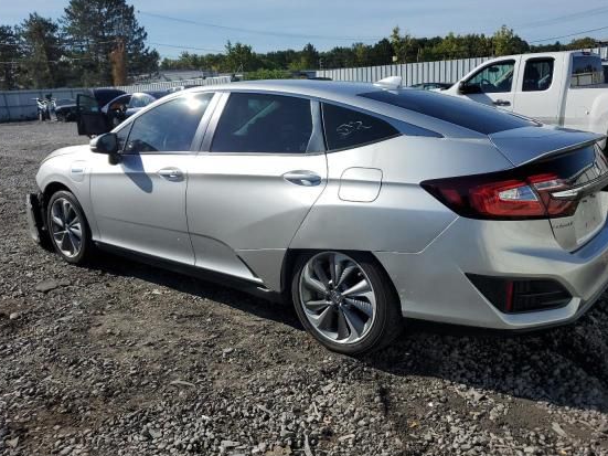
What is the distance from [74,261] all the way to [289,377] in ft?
9.31

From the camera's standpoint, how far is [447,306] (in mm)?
2854

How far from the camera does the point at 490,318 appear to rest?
9.07 ft

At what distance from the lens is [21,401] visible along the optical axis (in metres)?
3.01

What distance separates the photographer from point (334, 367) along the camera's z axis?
3233mm

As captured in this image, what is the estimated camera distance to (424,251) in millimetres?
2821

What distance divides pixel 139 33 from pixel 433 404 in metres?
82.2

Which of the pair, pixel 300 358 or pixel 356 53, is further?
pixel 356 53

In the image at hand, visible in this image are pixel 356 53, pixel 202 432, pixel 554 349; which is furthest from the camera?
pixel 356 53

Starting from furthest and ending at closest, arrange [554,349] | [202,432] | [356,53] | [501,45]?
[356,53] > [501,45] > [554,349] > [202,432]

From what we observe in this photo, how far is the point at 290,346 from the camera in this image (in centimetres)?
352

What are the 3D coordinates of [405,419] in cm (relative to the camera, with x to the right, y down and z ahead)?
(50, 93, 275)

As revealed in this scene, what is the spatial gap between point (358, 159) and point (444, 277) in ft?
2.62

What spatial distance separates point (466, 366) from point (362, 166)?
4.23 feet

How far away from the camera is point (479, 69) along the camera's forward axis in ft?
32.7

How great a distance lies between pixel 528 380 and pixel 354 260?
1.14 m

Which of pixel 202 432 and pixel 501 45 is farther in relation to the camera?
pixel 501 45

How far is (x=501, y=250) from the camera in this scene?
2.68 metres

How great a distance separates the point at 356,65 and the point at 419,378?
66097mm

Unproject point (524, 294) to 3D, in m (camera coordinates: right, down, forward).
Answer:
(1.08, 0.32, 2.73)

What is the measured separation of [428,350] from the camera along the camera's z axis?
11.1 ft

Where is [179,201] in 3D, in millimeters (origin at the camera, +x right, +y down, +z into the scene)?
(-865, -185, 3925)
